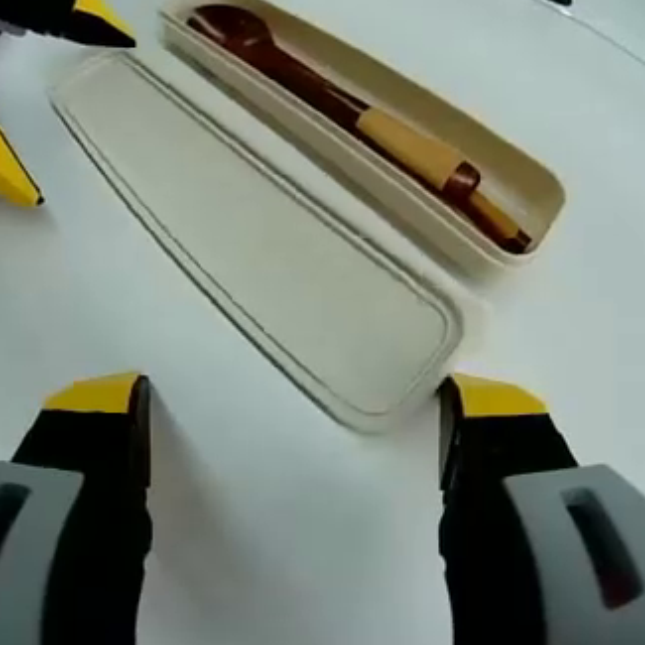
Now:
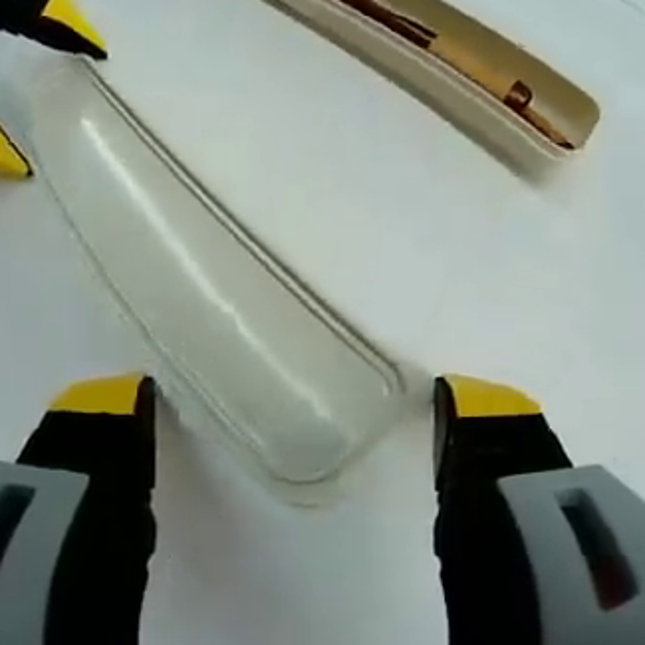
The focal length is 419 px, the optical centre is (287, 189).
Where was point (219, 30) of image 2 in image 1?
[138, 103]
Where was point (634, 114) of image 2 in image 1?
[611, 178]
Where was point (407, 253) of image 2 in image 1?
[312, 381]
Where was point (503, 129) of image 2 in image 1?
[441, 227]
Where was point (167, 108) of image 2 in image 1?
[74, 197]
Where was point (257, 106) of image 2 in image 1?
[163, 198]
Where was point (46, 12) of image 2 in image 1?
moved
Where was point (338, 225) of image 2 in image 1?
[235, 346]
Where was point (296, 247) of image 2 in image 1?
[188, 370]
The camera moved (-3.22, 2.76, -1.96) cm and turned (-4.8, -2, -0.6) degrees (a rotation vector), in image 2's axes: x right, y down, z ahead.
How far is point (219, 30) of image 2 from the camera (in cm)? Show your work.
Same point in image 1: (138, 103)
Lens distortion: too large to triangulate
Estimated depth ≈ 22.8 cm
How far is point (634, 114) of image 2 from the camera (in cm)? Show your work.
Same point in image 1: (611, 178)
Lens distortion: too large to triangulate
Estimated depth ≈ 19.0 cm
